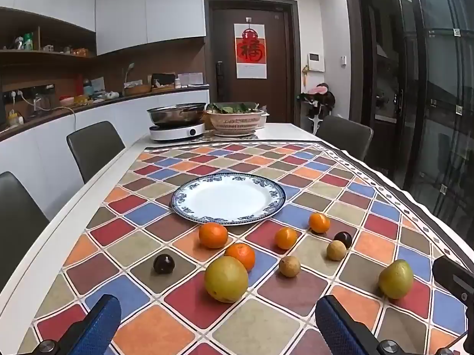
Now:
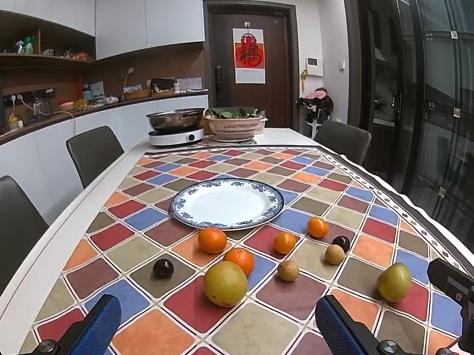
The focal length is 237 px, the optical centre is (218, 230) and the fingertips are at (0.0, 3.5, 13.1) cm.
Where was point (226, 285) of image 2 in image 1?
[227, 281]
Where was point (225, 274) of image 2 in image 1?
[226, 270]
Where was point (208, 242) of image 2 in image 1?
[209, 237]
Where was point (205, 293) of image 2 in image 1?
[206, 289]
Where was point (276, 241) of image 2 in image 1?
[277, 236]
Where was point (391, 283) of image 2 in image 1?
[393, 280]
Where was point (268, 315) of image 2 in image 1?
[269, 311]
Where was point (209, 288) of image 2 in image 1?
[210, 284]
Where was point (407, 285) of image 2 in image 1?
[408, 282]
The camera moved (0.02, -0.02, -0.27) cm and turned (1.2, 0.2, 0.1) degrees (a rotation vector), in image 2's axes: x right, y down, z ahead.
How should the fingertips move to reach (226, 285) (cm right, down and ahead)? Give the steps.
Match in image 1: (227, 281)
Lens distortion: small
Corrected for the turn = (227, 281) rotated by (-1.2, -0.2, -0.1) degrees = (226, 286)
Parallax in y = 286 - 285 = 1 px, too small to triangulate
Estimated depth ~ 23.6 cm
Right of the camera ~ 0.9 cm
Down from the camera ~ 5.7 cm
Offset = (right, down, depth) - fingertips = (0.9, 5.7, 23.6) - (0.0, 3.5, 13.1) = (0.9, 2.2, 10.5) cm
Would closing now pinch that exact spot? no
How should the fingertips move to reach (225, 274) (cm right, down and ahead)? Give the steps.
Match in image 1: (226, 270)
Lens distortion: small
Corrected for the turn = (226, 270) rotated by (-1.2, -0.2, -0.1) degrees = (225, 275)
Parallax in y = 275 - 274 = 1 px, too small to triangulate
Estimated depth ~ 24.1 cm
Right of the camera ~ 0.8 cm
Down from the camera ~ 4.6 cm
Offset = (right, down, depth) - fingertips = (0.8, 4.6, 24.1) - (0.0, 3.5, 13.1) = (0.8, 1.1, 11.0) cm
Would closing now pinch that exact spot? no
